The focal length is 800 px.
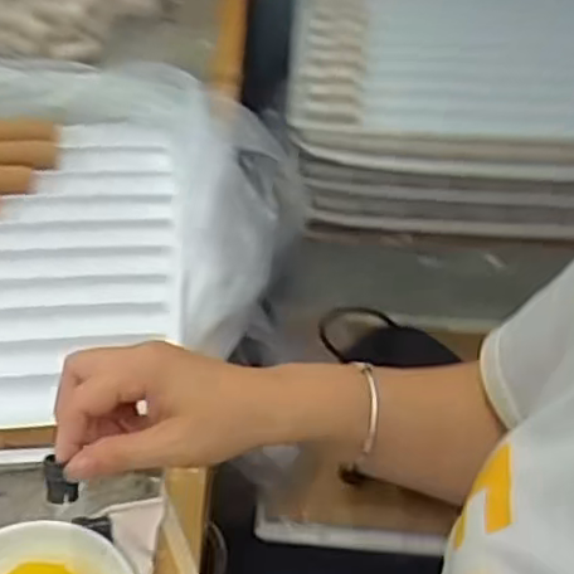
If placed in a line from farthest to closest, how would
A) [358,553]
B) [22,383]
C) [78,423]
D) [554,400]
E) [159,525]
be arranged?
[358,553]
[22,383]
[159,525]
[78,423]
[554,400]

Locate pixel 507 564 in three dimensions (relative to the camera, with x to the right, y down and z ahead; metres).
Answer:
(0.085, 0.106, 0.301)

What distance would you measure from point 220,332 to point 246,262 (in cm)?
6.8

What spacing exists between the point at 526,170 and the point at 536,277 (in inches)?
6.79

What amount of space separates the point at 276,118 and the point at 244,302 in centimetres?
52.0

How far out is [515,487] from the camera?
31.7 cm

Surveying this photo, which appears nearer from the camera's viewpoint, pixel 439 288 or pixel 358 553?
pixel 358 553

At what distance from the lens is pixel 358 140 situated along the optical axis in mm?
866

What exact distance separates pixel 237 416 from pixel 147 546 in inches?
5.82

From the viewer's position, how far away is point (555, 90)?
89.7 cm

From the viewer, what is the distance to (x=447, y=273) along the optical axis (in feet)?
3.253

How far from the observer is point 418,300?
1.030 m

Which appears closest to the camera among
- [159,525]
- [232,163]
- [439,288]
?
[159,525]

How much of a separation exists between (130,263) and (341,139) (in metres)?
0.337

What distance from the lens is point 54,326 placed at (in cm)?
58.5

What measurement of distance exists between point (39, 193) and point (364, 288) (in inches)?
17.99

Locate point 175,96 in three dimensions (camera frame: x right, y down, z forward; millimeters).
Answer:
(-99, -170, 722)

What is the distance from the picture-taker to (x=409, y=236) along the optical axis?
96.3 centimetres

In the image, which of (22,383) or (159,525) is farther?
(22,383)

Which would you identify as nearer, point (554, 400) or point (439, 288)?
point (554, 400)

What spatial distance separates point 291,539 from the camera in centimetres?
89.7

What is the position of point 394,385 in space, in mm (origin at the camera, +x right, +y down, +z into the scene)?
(63, 58, 464)

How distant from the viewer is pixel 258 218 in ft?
2.234
